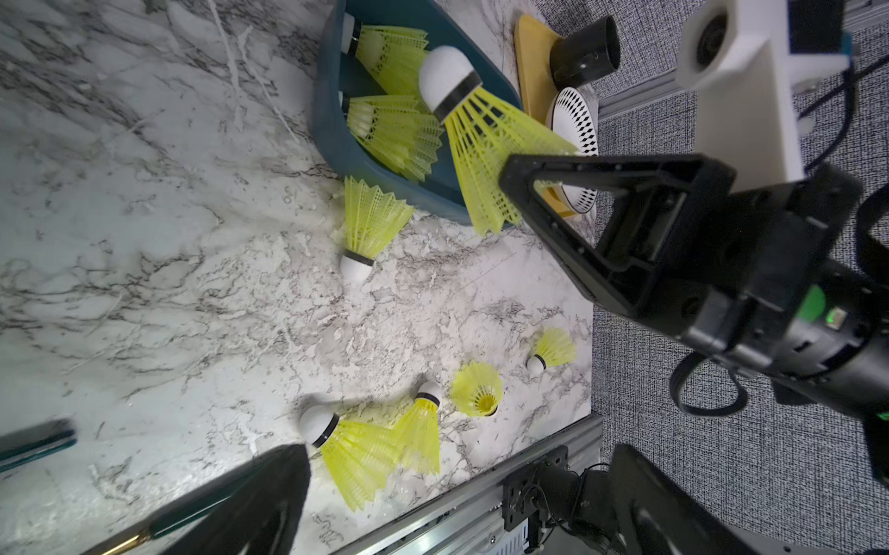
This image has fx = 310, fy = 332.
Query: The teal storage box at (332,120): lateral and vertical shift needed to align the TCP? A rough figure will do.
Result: You'd go 3 in left and 3 in up.
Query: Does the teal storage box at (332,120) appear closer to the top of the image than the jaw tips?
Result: Yes.
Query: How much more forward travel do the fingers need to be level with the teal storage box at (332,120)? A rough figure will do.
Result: Close to 7 in.
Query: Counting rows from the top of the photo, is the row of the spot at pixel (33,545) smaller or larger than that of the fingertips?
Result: The row number is larger for the spot at pixel (33,545).
